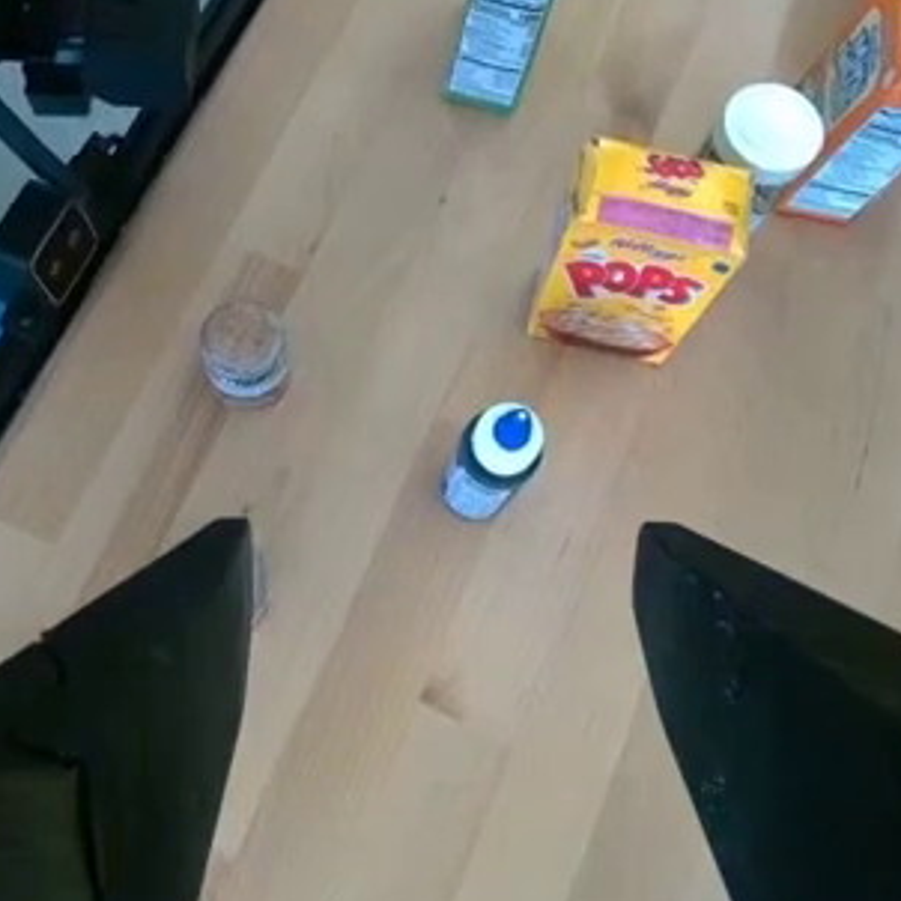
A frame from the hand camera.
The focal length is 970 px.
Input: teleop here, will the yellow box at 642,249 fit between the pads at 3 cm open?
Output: No.
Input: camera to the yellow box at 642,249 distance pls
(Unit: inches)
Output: About 15.9 in.
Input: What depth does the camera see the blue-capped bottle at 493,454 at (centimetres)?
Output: About 38.6 cm.
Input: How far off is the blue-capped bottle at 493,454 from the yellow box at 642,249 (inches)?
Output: About 4.3 in.
